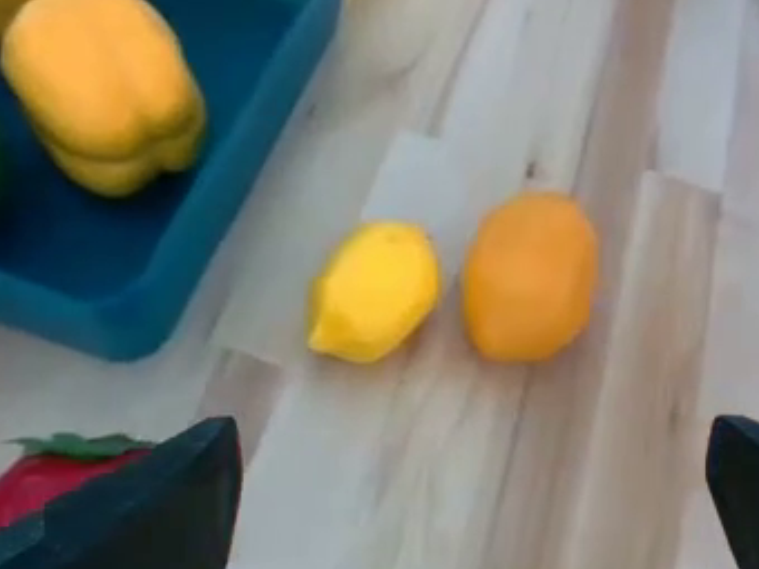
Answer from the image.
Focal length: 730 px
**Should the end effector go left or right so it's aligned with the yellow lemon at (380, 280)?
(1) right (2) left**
2

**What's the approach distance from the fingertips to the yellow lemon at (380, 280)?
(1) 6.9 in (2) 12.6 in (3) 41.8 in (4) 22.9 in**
1

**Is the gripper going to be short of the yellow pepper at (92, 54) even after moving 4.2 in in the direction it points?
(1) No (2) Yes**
2

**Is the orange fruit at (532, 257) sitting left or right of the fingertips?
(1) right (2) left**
1

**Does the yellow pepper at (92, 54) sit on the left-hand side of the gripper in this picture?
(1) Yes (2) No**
1

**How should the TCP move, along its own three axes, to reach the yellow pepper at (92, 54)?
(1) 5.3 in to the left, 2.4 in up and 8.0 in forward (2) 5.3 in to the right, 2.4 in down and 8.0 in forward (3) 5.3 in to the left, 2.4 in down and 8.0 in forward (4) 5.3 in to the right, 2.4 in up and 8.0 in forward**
1

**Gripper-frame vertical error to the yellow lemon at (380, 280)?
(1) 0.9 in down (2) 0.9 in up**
1

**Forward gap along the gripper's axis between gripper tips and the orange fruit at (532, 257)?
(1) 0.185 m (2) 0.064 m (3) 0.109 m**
1

